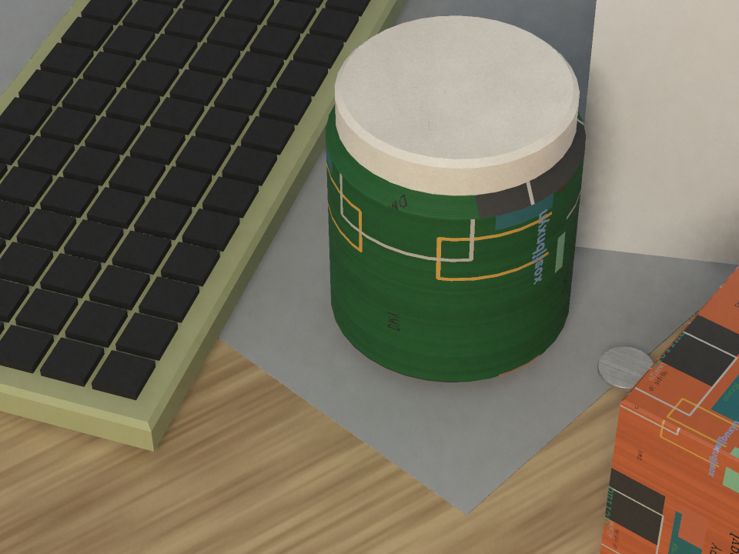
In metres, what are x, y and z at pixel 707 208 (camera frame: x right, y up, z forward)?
(0.121, 0.024, 0.635)

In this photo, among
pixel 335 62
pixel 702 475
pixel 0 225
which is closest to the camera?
pixel 702 475

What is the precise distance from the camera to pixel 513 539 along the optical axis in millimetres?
562

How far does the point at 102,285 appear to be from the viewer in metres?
0.62

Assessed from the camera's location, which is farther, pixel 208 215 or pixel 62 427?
pixel 208 215

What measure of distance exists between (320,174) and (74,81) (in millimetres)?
109

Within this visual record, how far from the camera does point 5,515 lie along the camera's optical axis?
1.871ft

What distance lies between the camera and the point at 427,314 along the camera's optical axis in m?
0.58

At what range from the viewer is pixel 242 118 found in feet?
2.26

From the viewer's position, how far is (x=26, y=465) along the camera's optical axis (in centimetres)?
58.5

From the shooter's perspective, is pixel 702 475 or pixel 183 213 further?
pixel 183 213

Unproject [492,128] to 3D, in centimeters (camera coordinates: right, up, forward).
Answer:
(3.8, 4.6, 55.0)

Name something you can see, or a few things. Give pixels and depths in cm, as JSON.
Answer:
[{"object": "coin", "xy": [623, 367], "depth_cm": 61.2}]

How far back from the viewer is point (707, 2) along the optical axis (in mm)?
575

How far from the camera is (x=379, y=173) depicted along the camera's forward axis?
1.814 feet

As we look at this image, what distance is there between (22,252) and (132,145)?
0.234 feet

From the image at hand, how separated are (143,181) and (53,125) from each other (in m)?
0.05

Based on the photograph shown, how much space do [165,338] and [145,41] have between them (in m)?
0.17
